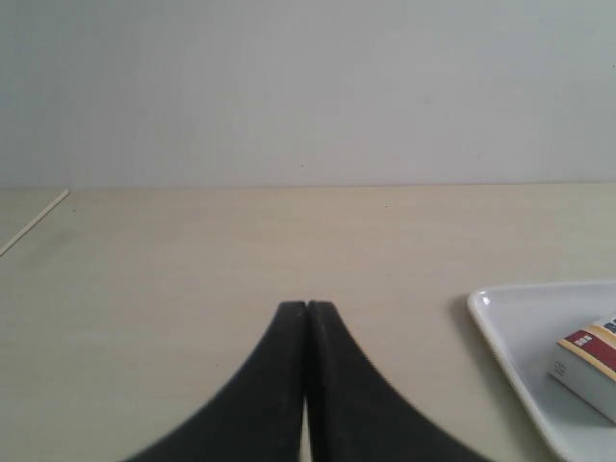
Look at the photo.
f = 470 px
The spot at pixel column 434, row 120 is at a depth of 63 cm.
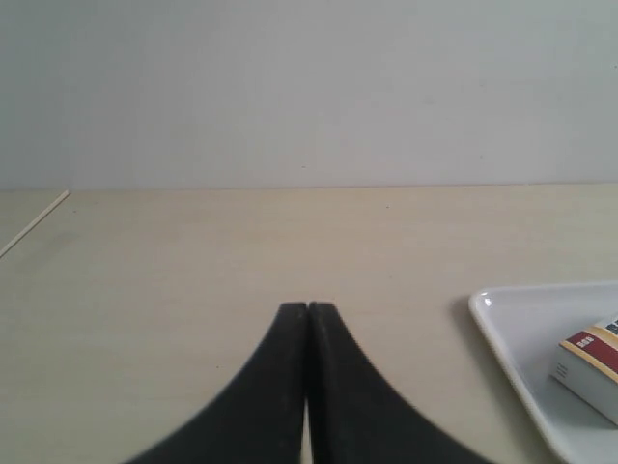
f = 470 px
The spot at pixel column 71, row 279 is at a depth of 49 cm.
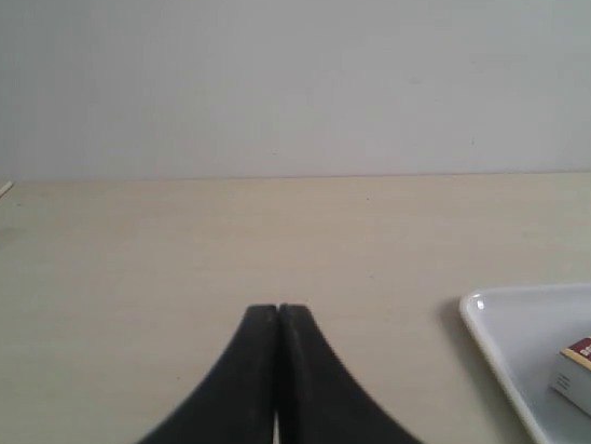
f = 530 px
The spot at pixel column 125, row 319 is at a depth of 44 cm.
